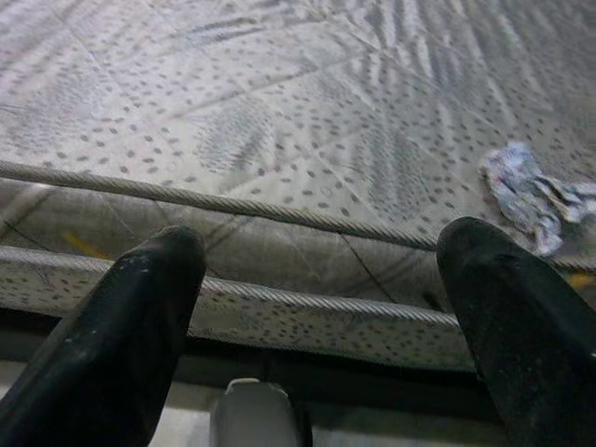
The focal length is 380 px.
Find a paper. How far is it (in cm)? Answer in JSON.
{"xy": [532, 195], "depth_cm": 29.8}
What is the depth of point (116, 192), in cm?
28.4
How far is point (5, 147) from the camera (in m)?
0.295
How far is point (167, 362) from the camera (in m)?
0.077
